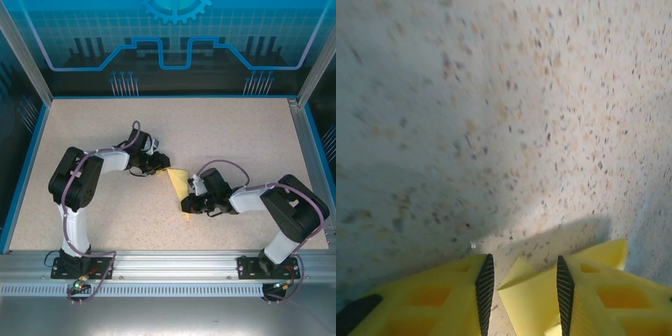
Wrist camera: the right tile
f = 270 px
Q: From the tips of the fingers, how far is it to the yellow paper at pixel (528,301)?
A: 3.1 centimeters
